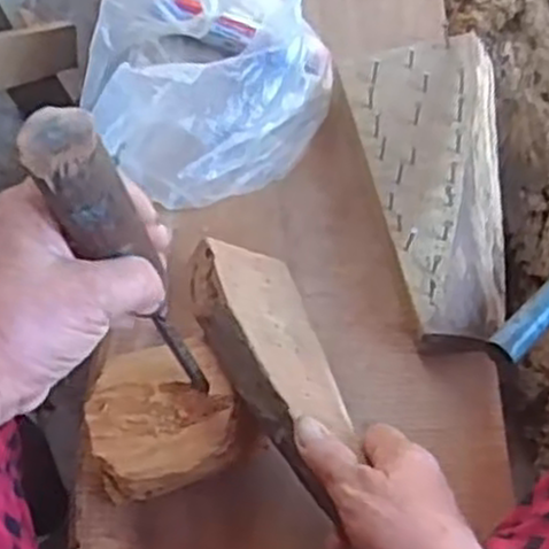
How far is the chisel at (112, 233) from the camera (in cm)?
43.5
